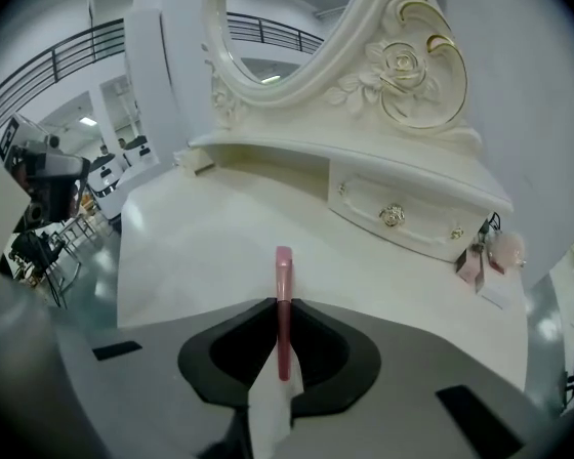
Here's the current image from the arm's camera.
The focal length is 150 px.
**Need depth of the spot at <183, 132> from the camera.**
~89.1cm.

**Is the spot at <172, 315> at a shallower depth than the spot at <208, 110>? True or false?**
True.

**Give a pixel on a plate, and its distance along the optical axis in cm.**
No plate visible.

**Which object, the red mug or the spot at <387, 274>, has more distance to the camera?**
Not in frame.

